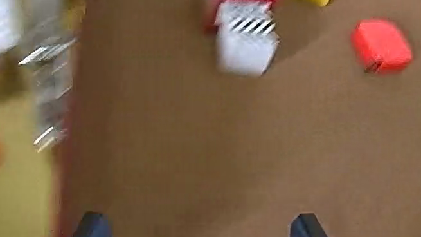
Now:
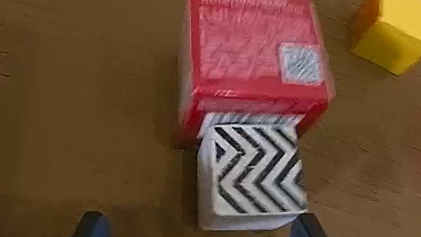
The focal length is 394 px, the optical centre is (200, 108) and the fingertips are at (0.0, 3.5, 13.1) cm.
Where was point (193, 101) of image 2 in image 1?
out of view
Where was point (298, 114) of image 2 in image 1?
[268, 1]
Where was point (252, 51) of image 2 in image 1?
out of view
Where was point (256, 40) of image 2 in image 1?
out of view
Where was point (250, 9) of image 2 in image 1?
out of view
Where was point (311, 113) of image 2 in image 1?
[274, 1]
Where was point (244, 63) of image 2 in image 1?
out of view
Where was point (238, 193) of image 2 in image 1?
[240, 40]
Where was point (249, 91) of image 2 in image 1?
out of view
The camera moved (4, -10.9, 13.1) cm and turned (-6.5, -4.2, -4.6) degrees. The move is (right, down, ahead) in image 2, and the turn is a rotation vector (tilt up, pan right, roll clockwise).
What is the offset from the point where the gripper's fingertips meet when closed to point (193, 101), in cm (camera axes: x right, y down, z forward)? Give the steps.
In image 1: out of view, so can't triangulate
Depth by eye ≈ 14.3 cm
Right of the camera = (x − centre x) × depth / focal length = (193 − 200) × 14.3 / 394 = -0.3 cm
Down from the camera = (y − centre y) × depth / focal length = (101 − 108) × 14.3 / 394 = -0.3 cm
Offset = (right, down, depth) − fingertips = (-0.3, -0.3, 14.3) − (0.0, 3.5, 13.1) = (-0.3, -3.8, 1.2) cm
Between the fingers? no
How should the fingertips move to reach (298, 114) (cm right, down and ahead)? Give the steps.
In image 1: (268, 1)
Lens distortion: small
With the camera's turn undone = (268, 1) rotated by (6.5, 4.2, 4.6) degrees = (312, -44)
Shift in y = -44 − 114 = -158 px
Pixels from centre = -44 − 108 = -152 px
Depth = (focal length × move down − pixels from centre × move ahead) / shift = (394 × (-10.9) − (-152) × 13.1) / (-158) = (-4294.6 − (-1991.2)) / (-158) = -2303.4 / (-158) = 14.6 cm
Right of the camera = (x − centre x) × depth / focal length = (298 − 200) × 14.6 / 394 = 3.6 cm
Down from the camera = (y − centre y) × depth / focal length = (114 − 108) × 14.6 / 394 = 0.2 cm
Offset = (right, down, depth) − fingertips = (3.6, 0.2, 14.6) − (0.0, 3.5, 13.1) = (3.6, -3.3, 1.5) cm
Between the fingers? no
